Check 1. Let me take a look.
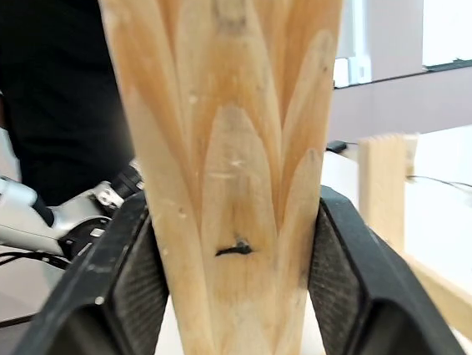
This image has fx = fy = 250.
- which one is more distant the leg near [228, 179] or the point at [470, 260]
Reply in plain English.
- I think the point at [470, 260].
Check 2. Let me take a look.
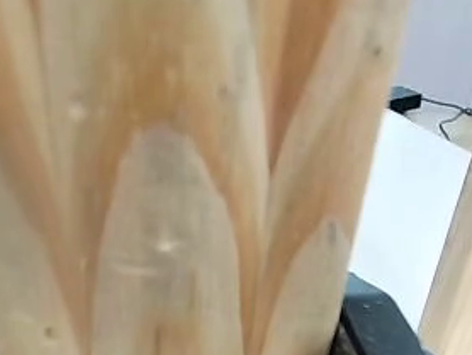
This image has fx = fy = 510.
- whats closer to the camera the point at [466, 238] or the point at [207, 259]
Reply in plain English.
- I'd say the point at [207, 259].
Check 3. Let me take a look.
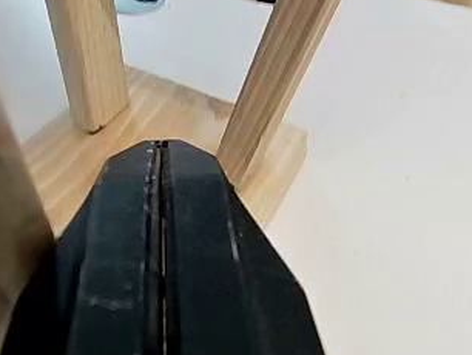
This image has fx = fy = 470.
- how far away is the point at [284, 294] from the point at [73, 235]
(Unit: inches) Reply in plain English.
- 1.2 inches
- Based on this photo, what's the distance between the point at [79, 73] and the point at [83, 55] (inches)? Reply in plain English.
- ~0.4 inches
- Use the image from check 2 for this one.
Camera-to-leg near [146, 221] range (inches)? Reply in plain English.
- It's roughly 2.1 inches from the lens.
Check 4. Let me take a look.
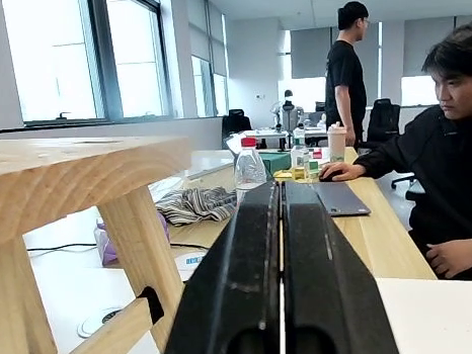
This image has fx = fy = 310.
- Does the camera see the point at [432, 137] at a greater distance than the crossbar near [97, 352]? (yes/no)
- yes
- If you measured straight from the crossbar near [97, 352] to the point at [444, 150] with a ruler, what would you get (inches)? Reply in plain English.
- About 38.7 inches.
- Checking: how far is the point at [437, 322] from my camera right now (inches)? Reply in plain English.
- 13.3 inches.
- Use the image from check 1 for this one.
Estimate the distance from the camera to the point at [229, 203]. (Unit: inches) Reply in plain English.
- 2.4 inches, roughly.
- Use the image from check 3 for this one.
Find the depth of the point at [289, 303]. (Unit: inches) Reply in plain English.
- Close to 2.5 inches.
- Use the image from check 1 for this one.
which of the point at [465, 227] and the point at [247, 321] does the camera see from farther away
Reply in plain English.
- Looks like the point at [465, 227].
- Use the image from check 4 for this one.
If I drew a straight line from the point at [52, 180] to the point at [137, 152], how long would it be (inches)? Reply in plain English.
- 2.0 inches or so.
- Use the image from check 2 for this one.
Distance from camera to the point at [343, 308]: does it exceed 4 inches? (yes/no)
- no
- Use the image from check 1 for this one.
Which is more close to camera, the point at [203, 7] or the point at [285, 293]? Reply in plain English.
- The point at [203, 7], it seems.
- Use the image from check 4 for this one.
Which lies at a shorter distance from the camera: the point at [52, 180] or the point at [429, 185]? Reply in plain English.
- The point at [52, 180], I think.
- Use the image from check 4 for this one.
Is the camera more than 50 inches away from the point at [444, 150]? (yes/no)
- no
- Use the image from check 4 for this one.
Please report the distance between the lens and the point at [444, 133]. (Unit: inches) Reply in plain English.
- Its depth is about 33.9 inches.
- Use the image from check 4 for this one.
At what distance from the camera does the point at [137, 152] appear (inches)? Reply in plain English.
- Close to 7.3 inches.
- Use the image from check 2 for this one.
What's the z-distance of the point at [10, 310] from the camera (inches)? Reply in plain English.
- The camera is 2.1 inches from the point at [10, 310].
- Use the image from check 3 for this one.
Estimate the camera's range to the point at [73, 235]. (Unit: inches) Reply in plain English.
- That's 2.6 inches.
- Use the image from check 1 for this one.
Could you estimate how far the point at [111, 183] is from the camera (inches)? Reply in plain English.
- Estimated at 15.6 inches.
